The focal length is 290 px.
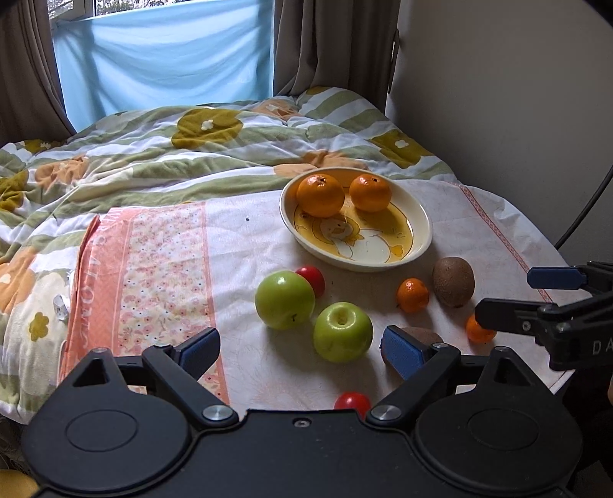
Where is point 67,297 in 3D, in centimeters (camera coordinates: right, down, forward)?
(-51.4, 6.9, 46.8)

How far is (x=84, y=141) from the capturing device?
90.2 cm

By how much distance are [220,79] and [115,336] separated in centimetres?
147.3

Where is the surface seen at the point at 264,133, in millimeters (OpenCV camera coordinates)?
(-120, -426, 846)

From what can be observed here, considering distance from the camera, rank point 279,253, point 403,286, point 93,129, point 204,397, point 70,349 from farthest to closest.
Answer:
1. point 93,129
2. point 279,253
3. point 403,286
4. point 70,349
5. point 204,397

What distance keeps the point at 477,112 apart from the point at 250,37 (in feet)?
3.768

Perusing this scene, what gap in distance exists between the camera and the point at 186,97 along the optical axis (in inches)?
48.76

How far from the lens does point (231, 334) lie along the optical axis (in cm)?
26.9

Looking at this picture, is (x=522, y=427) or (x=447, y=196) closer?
(x=522, y=427)

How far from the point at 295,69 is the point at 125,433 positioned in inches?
56.80

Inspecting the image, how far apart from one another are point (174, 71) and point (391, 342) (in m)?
1.600

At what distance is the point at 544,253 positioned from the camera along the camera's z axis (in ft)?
1.116

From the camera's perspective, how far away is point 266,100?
1.159 metres

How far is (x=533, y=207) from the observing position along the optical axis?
0.722m

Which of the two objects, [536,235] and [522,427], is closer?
[522,427]

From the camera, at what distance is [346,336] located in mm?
231

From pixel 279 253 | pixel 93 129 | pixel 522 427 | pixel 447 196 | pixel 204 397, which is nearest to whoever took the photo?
pixel 522 427

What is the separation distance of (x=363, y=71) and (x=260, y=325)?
4.850 feet

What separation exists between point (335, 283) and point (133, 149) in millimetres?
919

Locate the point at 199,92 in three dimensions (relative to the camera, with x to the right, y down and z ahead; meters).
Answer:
(-0.543, -0.923, 1.244)

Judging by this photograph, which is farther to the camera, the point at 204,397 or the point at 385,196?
the point at 385,196

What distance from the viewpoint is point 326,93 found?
1.096 meters

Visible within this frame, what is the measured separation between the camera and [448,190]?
0.475 meters
